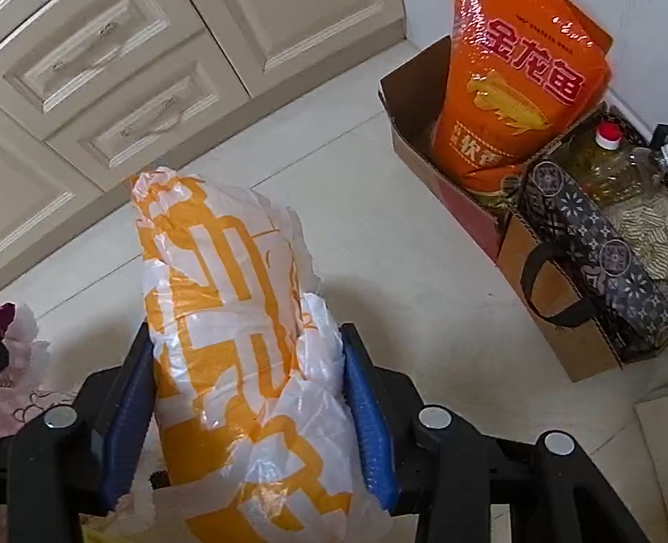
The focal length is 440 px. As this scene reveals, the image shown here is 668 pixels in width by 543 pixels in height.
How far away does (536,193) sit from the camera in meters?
0.47

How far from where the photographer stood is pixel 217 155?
96.6 centimetres

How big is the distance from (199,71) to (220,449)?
0.83 meters

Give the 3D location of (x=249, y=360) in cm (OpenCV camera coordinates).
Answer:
(-1.9, 2.1, 9.9)

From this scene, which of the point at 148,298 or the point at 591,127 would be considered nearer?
the point at 148,298

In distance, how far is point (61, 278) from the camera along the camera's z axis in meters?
0.96

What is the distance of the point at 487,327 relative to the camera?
71.7cm

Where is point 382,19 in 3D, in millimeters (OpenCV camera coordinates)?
(132, -554, 864)

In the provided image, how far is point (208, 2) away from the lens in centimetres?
64.9

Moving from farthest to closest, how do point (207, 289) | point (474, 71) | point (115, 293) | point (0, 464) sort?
point (115, 293) → point (474, 71) → point (207, 289) → point (0, 464)

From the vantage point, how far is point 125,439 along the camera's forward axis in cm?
7.6

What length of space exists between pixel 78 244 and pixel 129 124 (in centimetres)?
38.9

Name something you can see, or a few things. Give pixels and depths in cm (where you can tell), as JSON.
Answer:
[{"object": "orange rice bag", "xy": [523, 72], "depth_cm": 52.1}, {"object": "paper bag", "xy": [565, 327]}, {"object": "orange-and-white plastic bag", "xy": [225, 285], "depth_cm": 10.4}, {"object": "cardboard box", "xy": [416, 143]}]

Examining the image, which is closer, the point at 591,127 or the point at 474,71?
the point at 591,127

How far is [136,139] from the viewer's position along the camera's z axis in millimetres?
828

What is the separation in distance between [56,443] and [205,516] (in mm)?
42

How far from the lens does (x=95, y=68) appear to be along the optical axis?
64.1cm

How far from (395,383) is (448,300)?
2.217 feet
